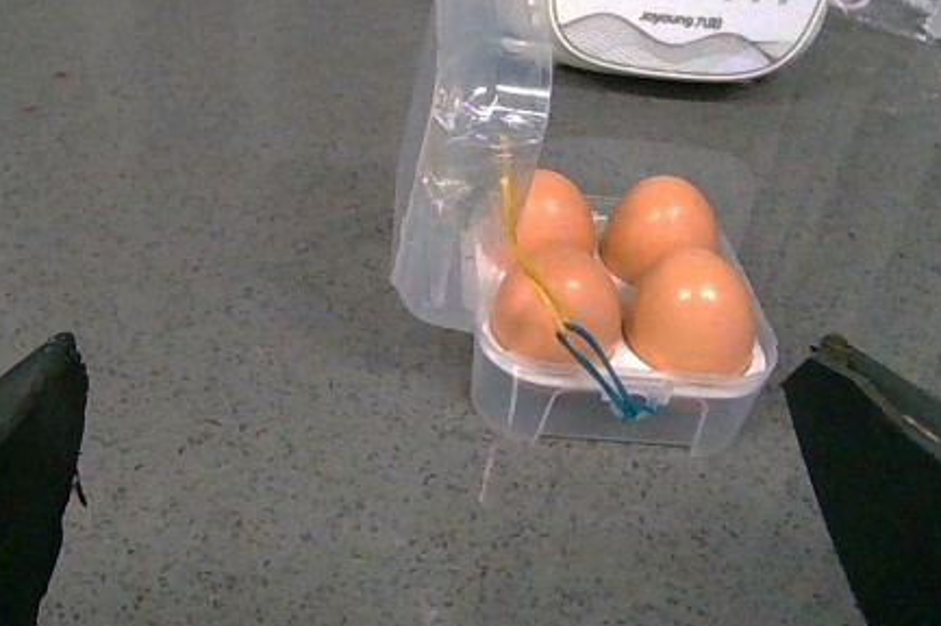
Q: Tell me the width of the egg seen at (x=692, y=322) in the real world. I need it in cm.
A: Approximately 3.7 cm
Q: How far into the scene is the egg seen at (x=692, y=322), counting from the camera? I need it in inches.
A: Approximately 10.8 in
